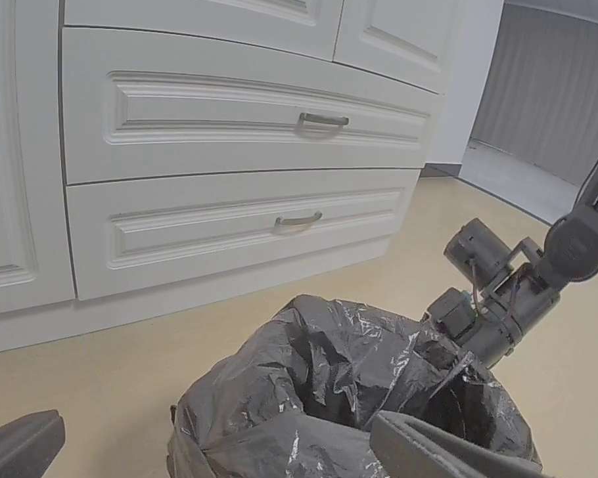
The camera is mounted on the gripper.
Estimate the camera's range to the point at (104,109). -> Roughly 331 millimeters
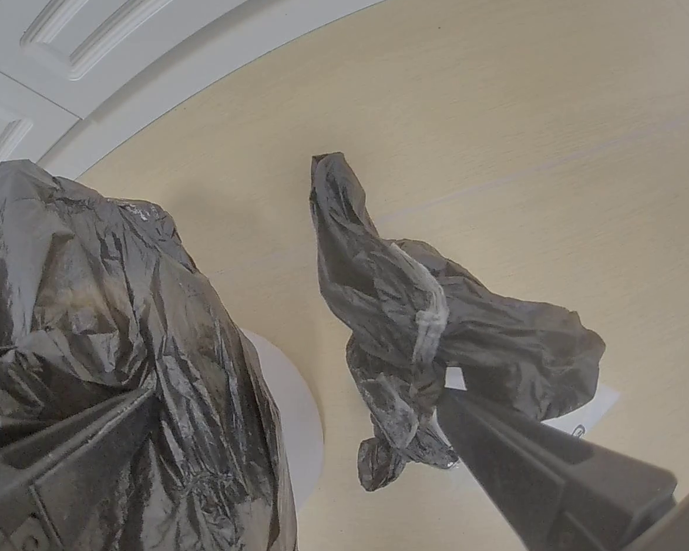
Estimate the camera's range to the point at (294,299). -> Roughly 258 millimeters
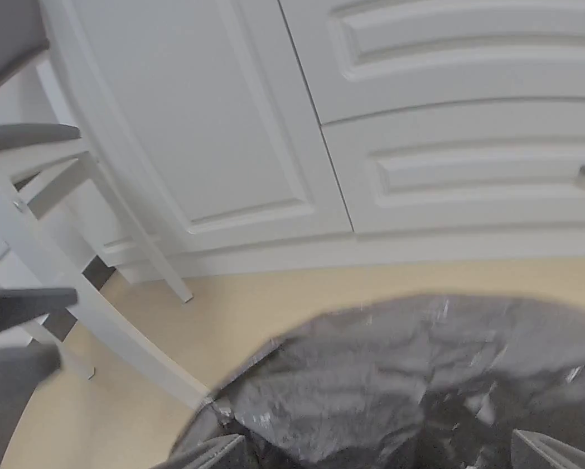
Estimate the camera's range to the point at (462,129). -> Roughly 316 millimeters
